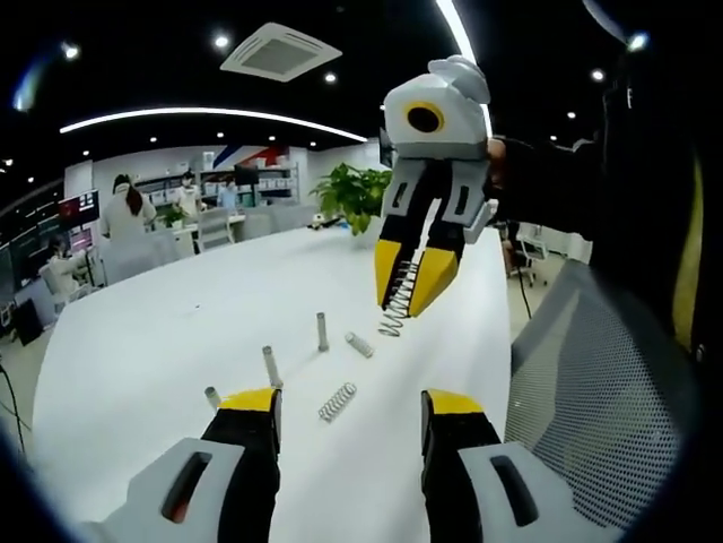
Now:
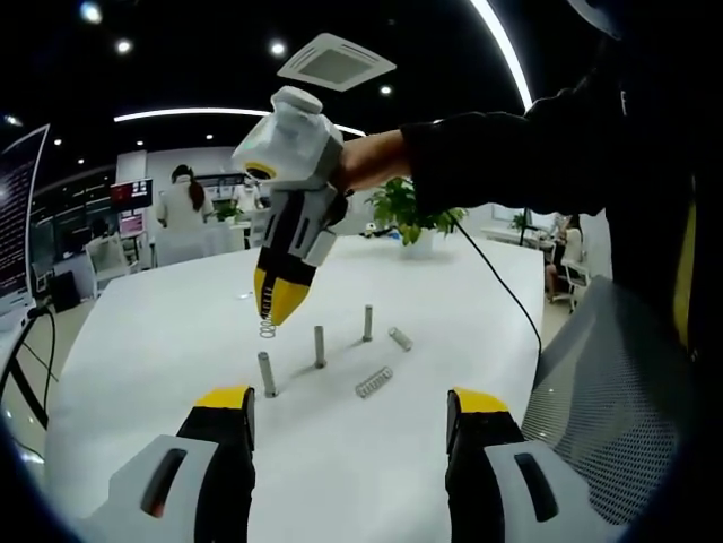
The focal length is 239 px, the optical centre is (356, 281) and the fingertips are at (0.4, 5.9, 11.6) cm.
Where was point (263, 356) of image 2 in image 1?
[211, 392]
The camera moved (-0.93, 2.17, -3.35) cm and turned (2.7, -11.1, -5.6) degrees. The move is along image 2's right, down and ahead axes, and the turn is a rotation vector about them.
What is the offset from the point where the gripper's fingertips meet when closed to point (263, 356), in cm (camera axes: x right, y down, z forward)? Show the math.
Match in image 1: (211, 392)
Lens distortion: too large to triangulate
Depth by eye ≈ 22.4 cm
Right of the camera ≈ -9.6 cm
Down from the camera ≈ 7.7 cm
Offset = (right, down, depth) - fingertips = (-9.6, 7.7, 22.4) - (0.4, 5.9, 11.6) = (-10.0, 1.8, 10.8) cm
Between the fingers? no
